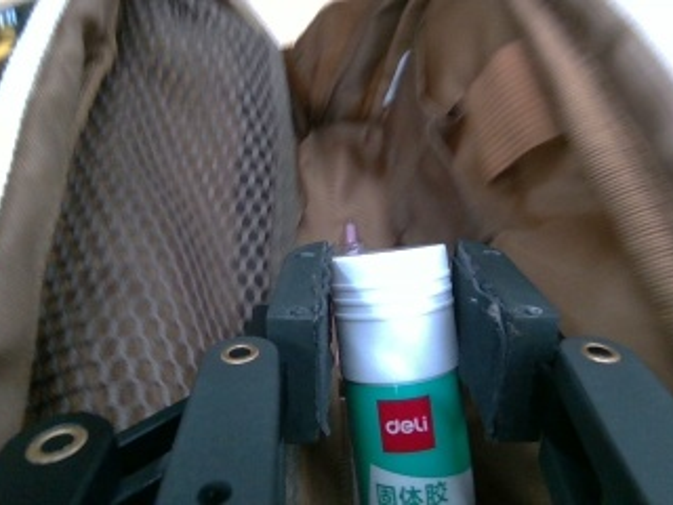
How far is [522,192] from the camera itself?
0.10 metres

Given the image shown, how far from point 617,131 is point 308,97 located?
0.410 feet

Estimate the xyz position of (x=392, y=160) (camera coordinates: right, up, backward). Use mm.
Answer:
(21, 34, -171)

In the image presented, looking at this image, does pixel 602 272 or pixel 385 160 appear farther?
pixel 385 160

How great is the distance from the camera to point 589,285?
0.262 ft

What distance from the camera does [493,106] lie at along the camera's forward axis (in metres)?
0.10

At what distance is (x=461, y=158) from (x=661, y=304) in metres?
0.06

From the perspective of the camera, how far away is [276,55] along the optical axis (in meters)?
0.14

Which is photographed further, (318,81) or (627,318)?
(318,81)

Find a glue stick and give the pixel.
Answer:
(400, 362)

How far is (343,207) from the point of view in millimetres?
177

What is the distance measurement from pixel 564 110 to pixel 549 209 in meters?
0.02

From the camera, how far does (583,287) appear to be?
0.08 m

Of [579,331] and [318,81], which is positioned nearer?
[579,331]

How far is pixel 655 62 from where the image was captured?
69 millimetres

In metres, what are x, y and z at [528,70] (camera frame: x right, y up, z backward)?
(0.038, 0.036, -0.088)

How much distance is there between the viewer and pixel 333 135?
18.9cm

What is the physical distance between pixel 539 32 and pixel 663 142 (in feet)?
0.11
